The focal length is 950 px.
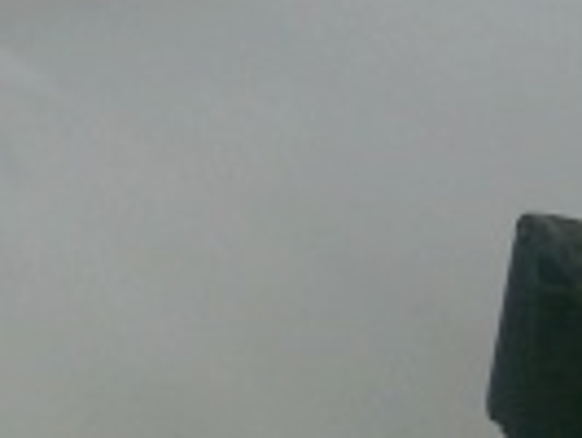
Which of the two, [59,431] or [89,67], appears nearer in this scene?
[59,431]

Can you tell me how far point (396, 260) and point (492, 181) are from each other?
0.121 feet

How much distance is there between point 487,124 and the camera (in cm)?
27.1

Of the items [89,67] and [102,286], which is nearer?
[102,286]

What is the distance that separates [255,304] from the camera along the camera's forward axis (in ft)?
0.735

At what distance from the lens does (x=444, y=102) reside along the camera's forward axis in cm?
27.5

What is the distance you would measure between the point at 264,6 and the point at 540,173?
0.096 meters

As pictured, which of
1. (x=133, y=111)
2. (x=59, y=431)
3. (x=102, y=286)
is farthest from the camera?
(x=133, y=111)

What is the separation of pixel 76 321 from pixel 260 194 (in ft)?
0.195

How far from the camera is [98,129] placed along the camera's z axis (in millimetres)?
258

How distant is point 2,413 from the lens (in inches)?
7.78

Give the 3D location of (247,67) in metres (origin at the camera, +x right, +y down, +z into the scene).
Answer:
(-0.014, -0.043, 0.279)

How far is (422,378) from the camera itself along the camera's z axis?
21.5 centimetres

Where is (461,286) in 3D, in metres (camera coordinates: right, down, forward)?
(0.038, 0.016, 0.233)

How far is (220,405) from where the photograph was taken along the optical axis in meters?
0.205

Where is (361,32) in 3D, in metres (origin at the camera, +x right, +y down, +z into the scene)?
(0.019, -0.054, 0.293)

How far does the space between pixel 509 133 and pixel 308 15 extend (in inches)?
2.77

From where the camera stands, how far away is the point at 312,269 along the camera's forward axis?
9.15 inches

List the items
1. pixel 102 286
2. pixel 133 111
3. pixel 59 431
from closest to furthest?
pixel 59 431
pixel 102 286
pixel 133 111

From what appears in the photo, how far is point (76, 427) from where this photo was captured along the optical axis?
0.648ft

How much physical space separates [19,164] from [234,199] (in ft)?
0.189
